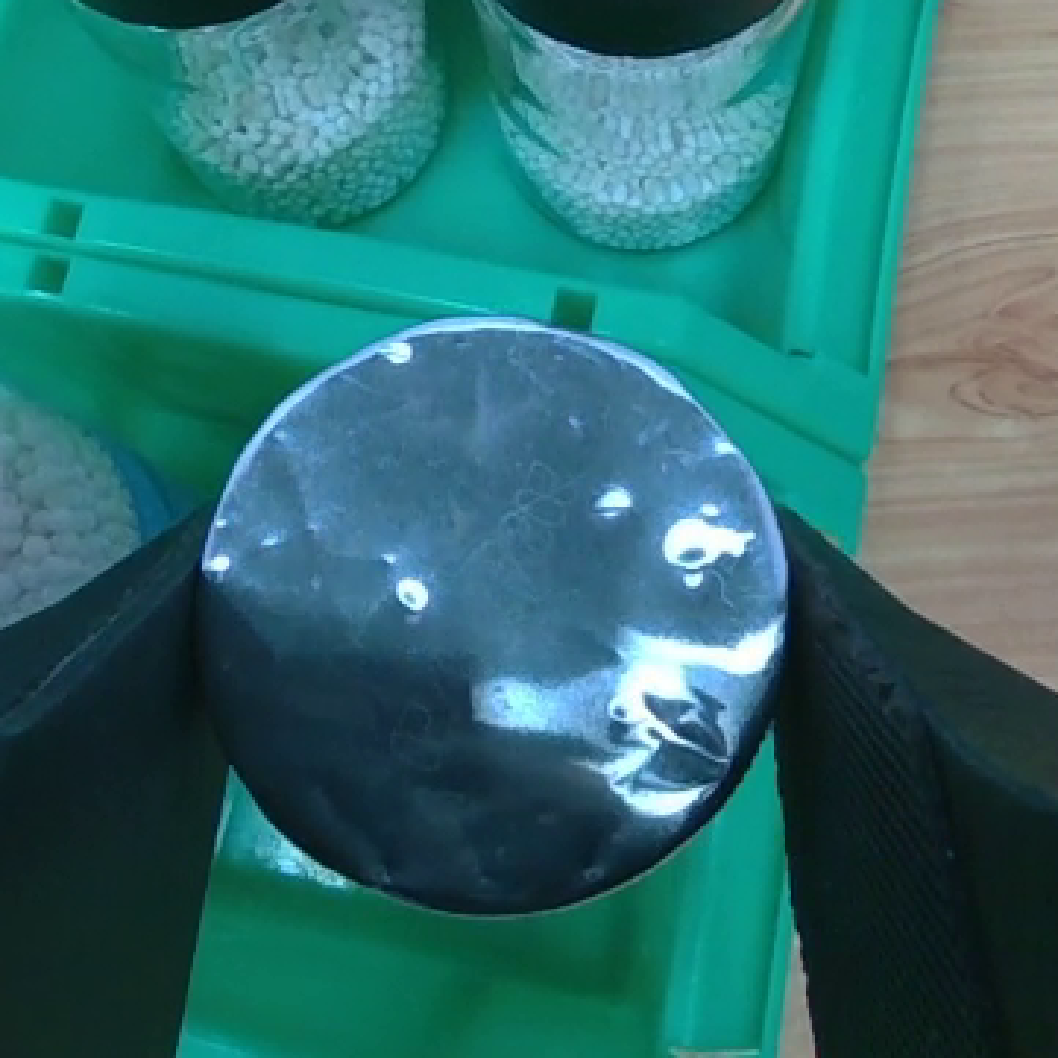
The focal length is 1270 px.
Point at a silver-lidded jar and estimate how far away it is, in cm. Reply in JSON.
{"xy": [487, 558], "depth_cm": 11.6}
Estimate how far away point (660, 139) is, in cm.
23.0
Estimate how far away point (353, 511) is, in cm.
11.8
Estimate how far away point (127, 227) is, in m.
0.211
